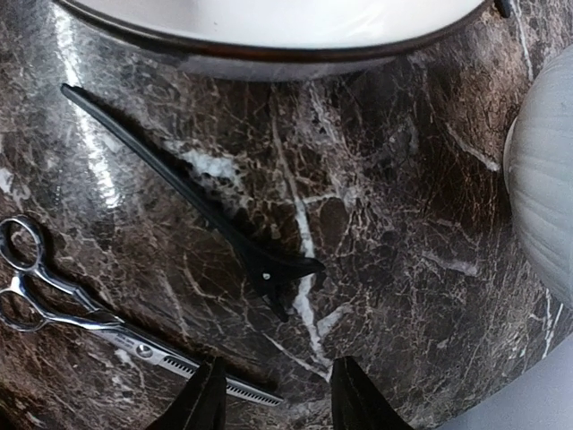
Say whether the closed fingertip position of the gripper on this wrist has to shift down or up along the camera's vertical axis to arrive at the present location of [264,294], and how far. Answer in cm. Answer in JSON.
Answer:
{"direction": "up", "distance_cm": 2.1}

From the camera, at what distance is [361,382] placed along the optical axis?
7.3 cm

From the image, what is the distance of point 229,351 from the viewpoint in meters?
0.124

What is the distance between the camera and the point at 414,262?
12.5 centimetres

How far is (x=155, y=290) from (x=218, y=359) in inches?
1.54

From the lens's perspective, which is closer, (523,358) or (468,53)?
(468,53)

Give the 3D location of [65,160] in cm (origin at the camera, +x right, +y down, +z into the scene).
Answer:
(-7.8, -2.0, 9.3)

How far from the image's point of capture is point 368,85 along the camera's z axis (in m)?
0.102

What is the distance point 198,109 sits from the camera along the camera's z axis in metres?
0.097

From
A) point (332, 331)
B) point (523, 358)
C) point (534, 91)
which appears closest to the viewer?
point (534, 91)

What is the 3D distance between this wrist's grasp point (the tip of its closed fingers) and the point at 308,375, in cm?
5.0

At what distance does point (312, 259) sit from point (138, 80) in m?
0.092

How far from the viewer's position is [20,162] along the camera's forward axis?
0.089 m

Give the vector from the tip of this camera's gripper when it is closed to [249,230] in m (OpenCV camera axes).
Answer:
(-0.011, -0.047, 0.017)

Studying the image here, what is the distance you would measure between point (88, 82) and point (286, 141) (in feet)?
0.246

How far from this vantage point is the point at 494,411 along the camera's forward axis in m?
0.184

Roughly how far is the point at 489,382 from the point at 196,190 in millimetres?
239

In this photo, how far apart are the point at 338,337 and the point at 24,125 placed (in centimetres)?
15.9

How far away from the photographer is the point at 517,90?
0.111 metres

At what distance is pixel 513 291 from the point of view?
14.5cm

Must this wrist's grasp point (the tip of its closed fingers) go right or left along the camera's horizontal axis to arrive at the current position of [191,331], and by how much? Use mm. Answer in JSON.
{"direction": "left", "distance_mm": 37}

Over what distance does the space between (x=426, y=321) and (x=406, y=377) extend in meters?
0.040

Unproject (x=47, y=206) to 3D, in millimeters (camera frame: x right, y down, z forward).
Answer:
(-90, -4, 96)

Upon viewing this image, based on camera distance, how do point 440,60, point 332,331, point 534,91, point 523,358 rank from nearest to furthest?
point 534,91 < point 440,60 < point 332,331 < point 523,358

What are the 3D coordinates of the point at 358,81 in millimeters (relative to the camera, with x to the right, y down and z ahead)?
(29, -48, 102)
